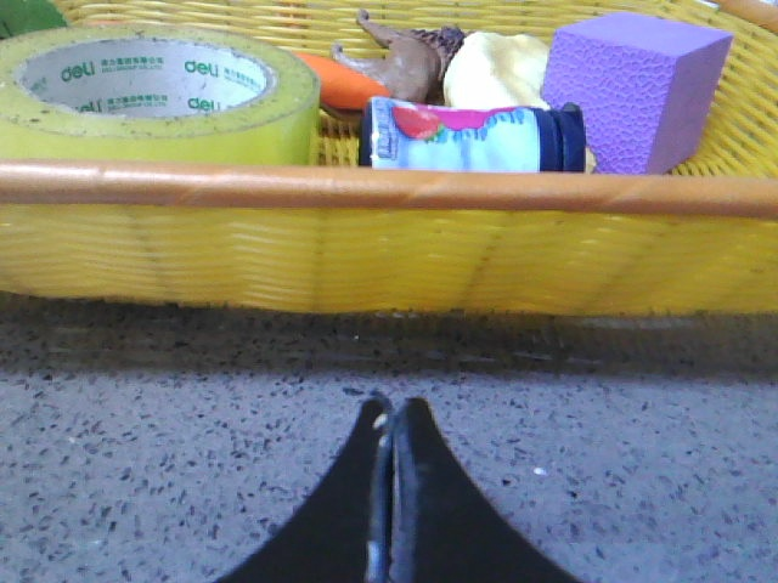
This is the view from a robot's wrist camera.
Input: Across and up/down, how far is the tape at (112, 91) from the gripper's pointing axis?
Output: 4 in left, 2 in up
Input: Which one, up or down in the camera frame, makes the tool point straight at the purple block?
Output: up
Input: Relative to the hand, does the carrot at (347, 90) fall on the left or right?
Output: left
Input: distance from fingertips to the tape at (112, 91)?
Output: around 8 in
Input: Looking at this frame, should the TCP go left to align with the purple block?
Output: no
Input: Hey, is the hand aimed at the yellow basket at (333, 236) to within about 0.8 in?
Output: no
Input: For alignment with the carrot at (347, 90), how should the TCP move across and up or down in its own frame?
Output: 1 in left, 2 in up
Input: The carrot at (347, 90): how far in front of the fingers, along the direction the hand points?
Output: around 8 in
